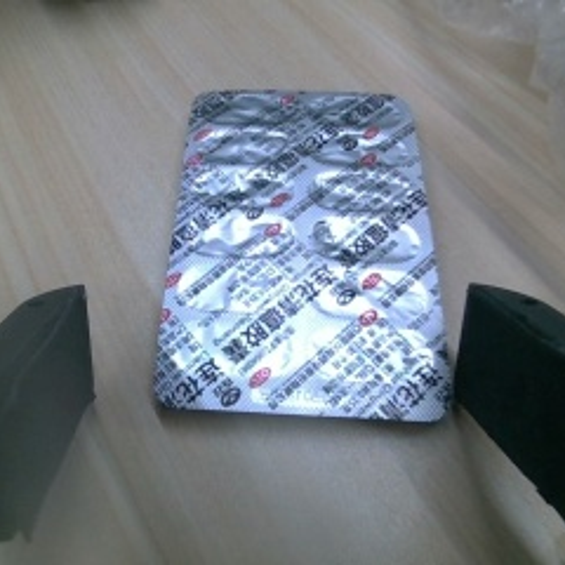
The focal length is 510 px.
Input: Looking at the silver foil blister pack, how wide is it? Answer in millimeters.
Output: 60 millimeters.
